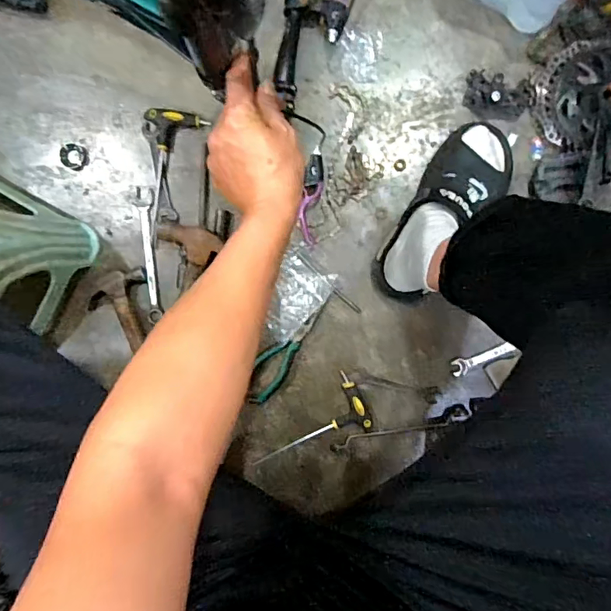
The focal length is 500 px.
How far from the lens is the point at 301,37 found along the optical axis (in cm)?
74.9

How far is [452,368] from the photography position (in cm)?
76.8

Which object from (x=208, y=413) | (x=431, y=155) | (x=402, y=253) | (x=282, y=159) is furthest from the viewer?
(x=431, y=155)

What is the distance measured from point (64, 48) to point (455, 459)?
2.684 ft

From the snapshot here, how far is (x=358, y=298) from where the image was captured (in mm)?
772

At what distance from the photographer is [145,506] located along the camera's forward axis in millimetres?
268

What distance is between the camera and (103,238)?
2.625 feet

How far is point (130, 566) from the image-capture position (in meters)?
0.240

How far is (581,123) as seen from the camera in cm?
71.2

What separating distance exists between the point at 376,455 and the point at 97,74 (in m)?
0.744

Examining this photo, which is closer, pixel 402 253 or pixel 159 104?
pixel 402 253

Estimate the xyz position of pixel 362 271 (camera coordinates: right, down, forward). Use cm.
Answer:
(8.9, -5.3, 77.0)

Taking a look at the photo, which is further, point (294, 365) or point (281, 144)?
point (294, 365)

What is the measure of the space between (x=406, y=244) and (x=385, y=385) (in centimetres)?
23.5

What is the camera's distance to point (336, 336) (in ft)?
2.555

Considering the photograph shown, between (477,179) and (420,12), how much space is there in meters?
0.274

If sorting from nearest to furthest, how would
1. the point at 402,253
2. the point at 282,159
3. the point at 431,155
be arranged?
the point at 282,159 < the point at 402,253 < the point at 431,155

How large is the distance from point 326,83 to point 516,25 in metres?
0.284

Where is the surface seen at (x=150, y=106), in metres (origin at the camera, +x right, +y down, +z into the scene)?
(-0.242, -0.311, 0.772)

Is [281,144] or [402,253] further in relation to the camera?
[402,253]

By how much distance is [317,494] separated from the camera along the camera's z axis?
81.6 cm

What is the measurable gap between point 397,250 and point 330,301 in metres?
0.140

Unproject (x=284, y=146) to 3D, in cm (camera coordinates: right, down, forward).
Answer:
(-1.8, -13.9, 43.3)
